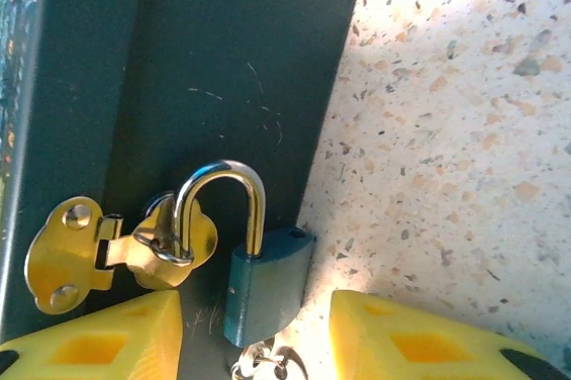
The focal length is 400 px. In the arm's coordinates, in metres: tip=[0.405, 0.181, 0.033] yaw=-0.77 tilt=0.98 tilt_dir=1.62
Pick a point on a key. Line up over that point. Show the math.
Key: at (254, 360)
Going straight down, the gripper lands at: (272, 306)
Gap right in the image ~ -0.023 m
Gap up in the image ~ -0.021 m
Image right, in the arm's axes = (cos(yaw), sin(yaw)) = (cos(-0.77), sin(-0.77)) = (0.718, -0.696)
Image up, in the arm's axes = (-sin(yaw), cos(yaw)) = (0.696, 0.718)
Move = gap right * image right + gap up * image up = -0.023 * (0.718, -0.696) + (-0.021) * (0.696, 0.718) = (-0.031, 0.001) m
Goal = tip + move = (0.405, 0.181) + (-0.031, 0.001) = (0.374, 0.182) m
Distance to move = sqrt((-0.031)**2 + 0.001**2) = 0.031 m
Lined up to begin with (within 0.02 m)? 0.031 >= 0.02, so no
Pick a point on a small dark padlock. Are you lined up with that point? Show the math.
Small dark padlock: at (266, 286)
Going straight down, the gripper lands at: (272, 306)
Gap right in the image ~ -0.002 m
Gap up in the image ~ 0.005 m
Image right, in the arm's axes = (cos(yaw), sin(yaw)) = (cos(-0.77), sin(-0.77)) = (0.718, -0.696)
Image up, in the arm's axes = (-sin(yaw), cos(yaw)) = (0.696, 0.718)
Move = gap right * image right + gap up * image up = -0.002 * (0.718, -0.696) + 0.005 * (0.696, 0.718) = (0.002, 0.005) m
Goal = tip + move = (0.405, 0.181) + (0.002, 0.005) = (0.407, 0.186) m
Distance to move = sqrt(0.002**2 + 0.005**2) = 0.005 m
Lined up (within 0.02 m)? 0.005 < 0.02, so yes
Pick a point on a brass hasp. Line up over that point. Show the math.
Brass hasp: at (91, 256)
Going straight down, the gripper lands at: (272, 306)
Gap right in the image ~ -0.003 m
Gap up in the image ~ 0.016 m
Image right, in the arm's axes = (cos(yaw), sin(yaw)) = (cos(-0.77), sin(-0.77)) = (0.718, -0.696)
Image up, in the arm's axes = (-sin(yaw), cos(yaw)) = (0.696, 0.718)
Move = gap right * image right + gap up * image up = -0.003 * (0.718, -0.696) + 0.016 * (0.696, 0.718) = (0.009, 0.014) m
Goal = tip + move = (0.405, 0.181) + (0.009, 0.014) = (0.414, 0.195) m
Distance to move = sqrt(0.009**2 + 0.014**2) = 0.017 m
Lined up to begin with (within 0.02 m)? 0.017 < 0.02, so yes
